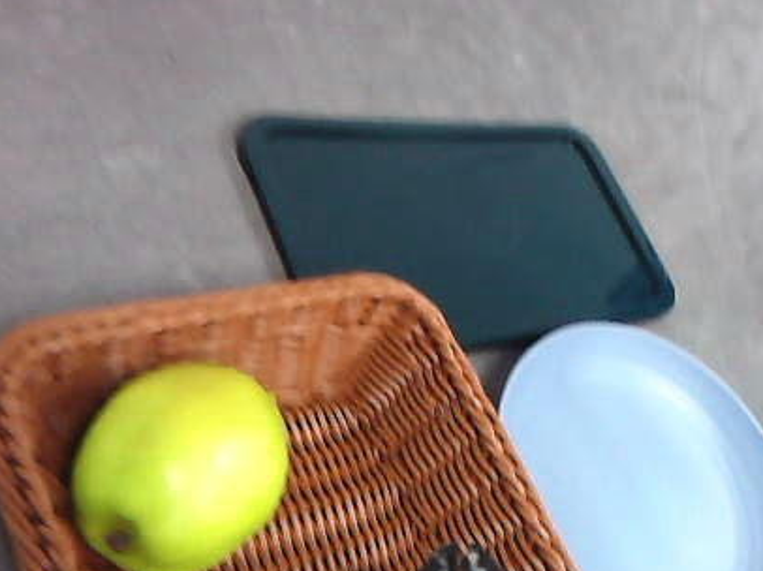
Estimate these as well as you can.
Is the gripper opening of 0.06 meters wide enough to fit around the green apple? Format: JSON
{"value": false}
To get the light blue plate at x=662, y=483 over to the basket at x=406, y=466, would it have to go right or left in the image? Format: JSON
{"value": "left"}
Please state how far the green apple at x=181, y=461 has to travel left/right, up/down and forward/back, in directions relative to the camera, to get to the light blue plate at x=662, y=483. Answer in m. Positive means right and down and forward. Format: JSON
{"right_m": 0.213, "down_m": 0.028, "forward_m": 0.215}
